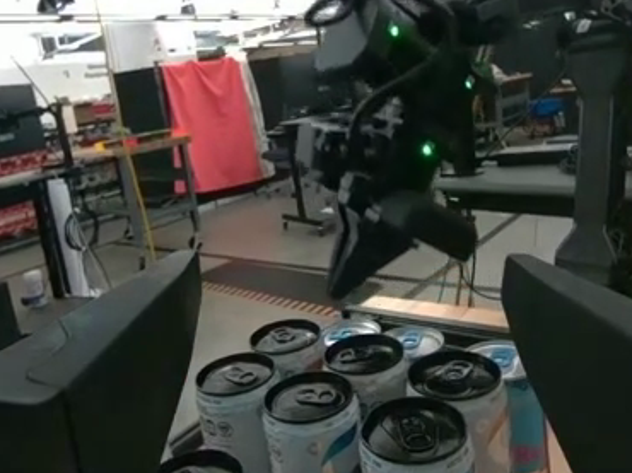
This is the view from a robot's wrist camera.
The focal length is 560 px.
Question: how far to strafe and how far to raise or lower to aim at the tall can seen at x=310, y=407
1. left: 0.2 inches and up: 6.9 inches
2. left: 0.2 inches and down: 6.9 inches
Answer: 2. left: 0.2 inches and down: 6.9 inches

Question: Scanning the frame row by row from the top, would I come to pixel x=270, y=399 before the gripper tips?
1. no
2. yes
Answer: 1. no

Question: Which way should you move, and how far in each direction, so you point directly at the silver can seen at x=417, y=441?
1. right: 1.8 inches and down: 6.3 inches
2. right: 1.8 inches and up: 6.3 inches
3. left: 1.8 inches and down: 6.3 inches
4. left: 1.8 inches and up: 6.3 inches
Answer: 1. right: 1.8 inches and down: 6.3 inches

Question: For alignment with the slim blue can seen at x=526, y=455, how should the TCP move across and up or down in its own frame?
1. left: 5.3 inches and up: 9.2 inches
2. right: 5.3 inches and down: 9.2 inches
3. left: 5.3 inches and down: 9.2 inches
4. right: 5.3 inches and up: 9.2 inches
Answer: 2. right: 5.3 inches and down: 9.2 inches

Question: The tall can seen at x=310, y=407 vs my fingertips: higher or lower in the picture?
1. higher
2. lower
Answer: 2. lower

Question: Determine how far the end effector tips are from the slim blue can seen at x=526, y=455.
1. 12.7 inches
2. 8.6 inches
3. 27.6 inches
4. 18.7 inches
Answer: 1. 12.7 inches

